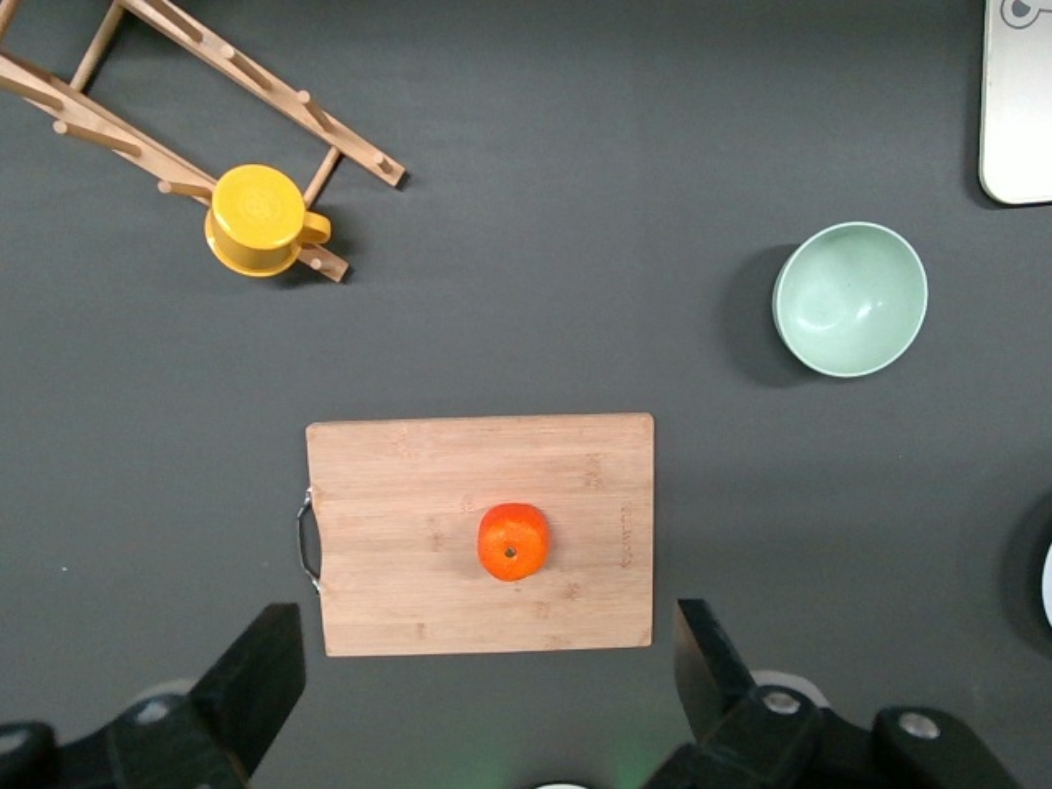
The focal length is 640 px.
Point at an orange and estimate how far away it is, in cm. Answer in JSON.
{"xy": [513, 530], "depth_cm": 56.7}
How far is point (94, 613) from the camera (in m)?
0.642
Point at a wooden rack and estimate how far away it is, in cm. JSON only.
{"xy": [41, 94], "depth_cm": 47.8}
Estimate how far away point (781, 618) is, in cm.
66.0
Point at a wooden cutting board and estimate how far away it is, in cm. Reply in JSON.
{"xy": [403, 489], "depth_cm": 61.8}
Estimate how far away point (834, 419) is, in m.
0.629
